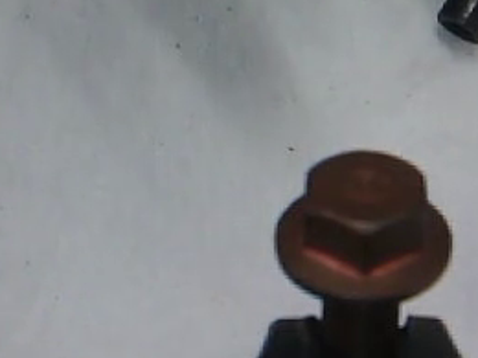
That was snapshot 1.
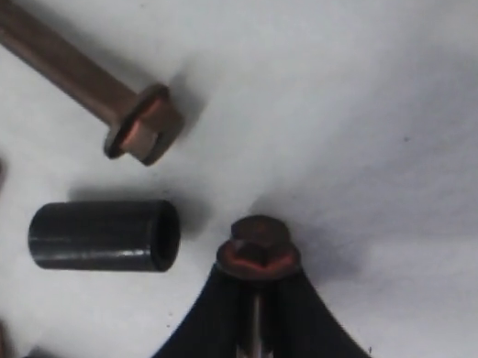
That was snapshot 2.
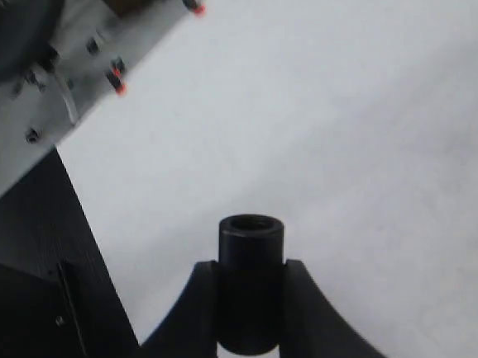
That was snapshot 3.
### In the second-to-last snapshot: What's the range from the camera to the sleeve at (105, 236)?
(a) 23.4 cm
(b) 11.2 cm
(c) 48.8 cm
b

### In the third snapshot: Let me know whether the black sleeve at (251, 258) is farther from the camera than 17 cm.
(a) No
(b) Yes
a

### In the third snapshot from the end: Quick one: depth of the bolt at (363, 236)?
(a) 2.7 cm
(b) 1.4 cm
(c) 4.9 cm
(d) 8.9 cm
d

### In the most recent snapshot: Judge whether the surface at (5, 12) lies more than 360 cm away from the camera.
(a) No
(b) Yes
a

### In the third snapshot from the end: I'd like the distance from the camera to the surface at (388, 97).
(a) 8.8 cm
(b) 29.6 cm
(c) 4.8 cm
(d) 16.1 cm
b

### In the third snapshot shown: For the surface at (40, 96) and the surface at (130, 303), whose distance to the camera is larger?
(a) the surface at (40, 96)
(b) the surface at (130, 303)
a

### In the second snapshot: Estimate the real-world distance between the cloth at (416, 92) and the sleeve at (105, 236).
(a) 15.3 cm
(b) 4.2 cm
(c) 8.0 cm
c

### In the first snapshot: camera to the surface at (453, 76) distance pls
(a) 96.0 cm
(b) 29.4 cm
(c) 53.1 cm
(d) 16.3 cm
b

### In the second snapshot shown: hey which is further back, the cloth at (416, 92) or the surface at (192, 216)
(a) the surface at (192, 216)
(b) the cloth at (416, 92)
a

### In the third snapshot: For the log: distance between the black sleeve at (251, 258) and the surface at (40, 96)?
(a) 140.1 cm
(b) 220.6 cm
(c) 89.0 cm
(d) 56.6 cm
b

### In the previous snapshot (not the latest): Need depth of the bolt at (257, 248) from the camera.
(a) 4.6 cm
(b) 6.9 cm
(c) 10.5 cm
c

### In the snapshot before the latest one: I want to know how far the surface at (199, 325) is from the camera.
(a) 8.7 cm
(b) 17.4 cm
a

